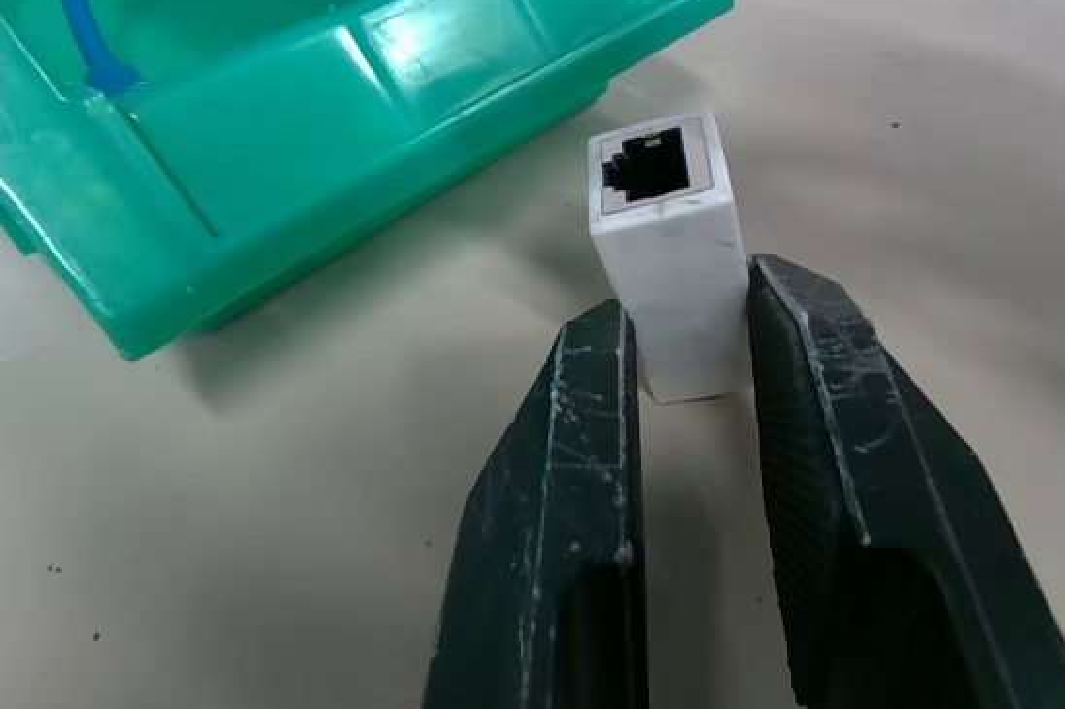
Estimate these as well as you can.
Measured across, the white coupler comes to 0.016 metres.
The object referred to as the white coupler is roughly 0.038 metres long.
Comparing how far the white coupler and the bin are from the camera, the farther is the bin.
